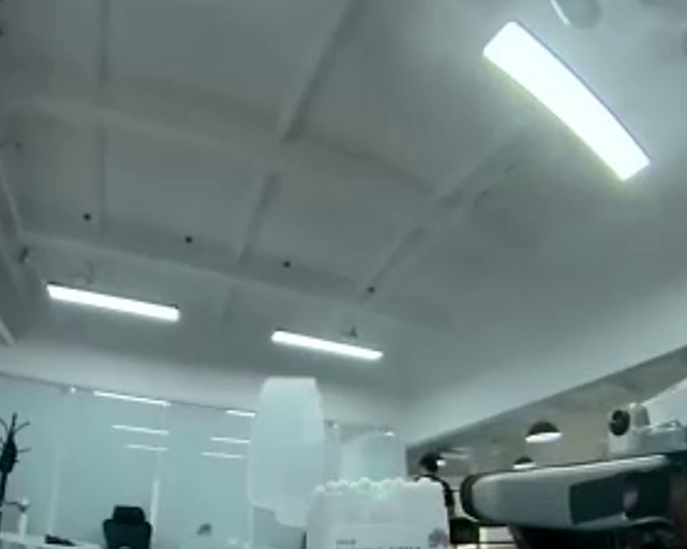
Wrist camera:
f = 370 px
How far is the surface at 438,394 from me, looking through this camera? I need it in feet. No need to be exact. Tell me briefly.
Looks like 15ft.

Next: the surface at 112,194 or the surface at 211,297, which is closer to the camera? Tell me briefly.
The surface at 112,194.

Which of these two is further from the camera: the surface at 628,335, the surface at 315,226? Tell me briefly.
It's the surface at 315,226.

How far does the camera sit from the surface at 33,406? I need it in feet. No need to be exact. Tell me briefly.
10ft or so.

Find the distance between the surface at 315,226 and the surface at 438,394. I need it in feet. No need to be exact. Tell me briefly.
It comes to 9ft.

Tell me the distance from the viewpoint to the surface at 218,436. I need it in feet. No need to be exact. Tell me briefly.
About 13ft.

